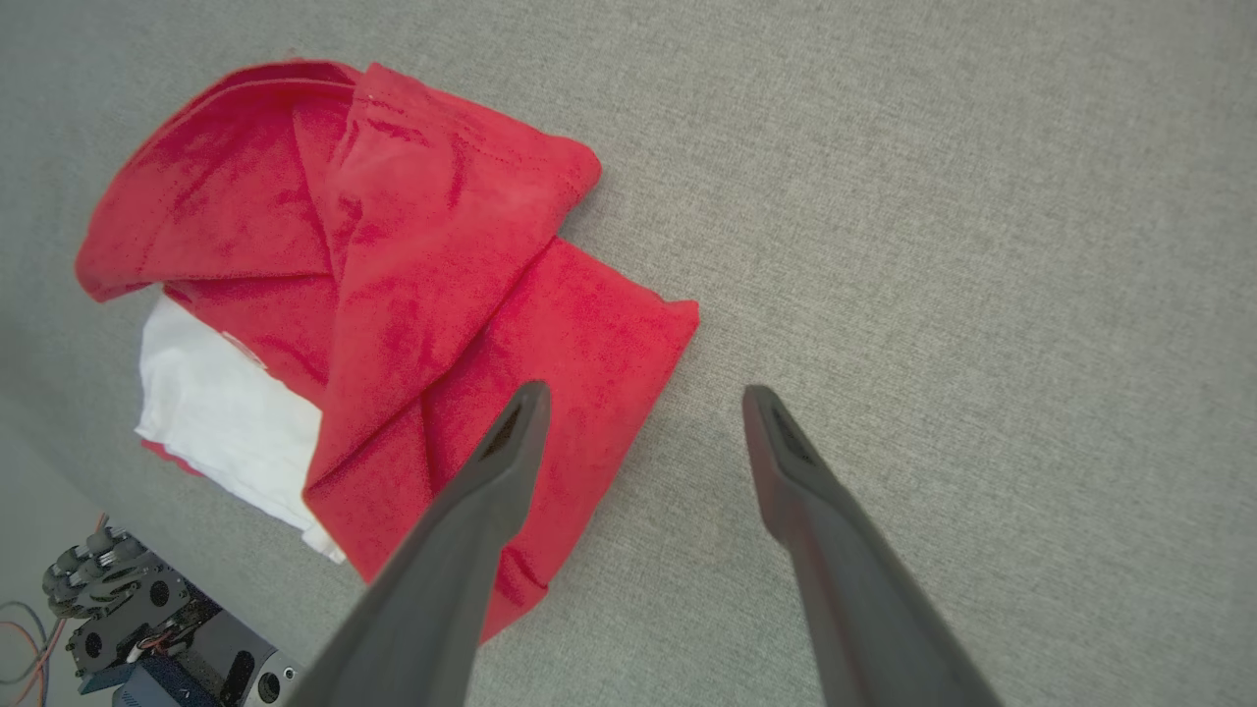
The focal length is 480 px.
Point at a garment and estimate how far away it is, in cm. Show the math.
Position in the image: (338, 204)
Opposite edges: (209, 88), (602, 492)
Size in the image = √((602 - 209)² + (492 - 88)²) = 564 px
Physical size ≈ 20.6 cm
Depth = focal length · physical size / size in the image = 480 · 20.6 / 564 = 17.5 cm
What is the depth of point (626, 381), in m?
0.165
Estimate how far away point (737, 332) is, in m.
0.183
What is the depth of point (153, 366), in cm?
20.1
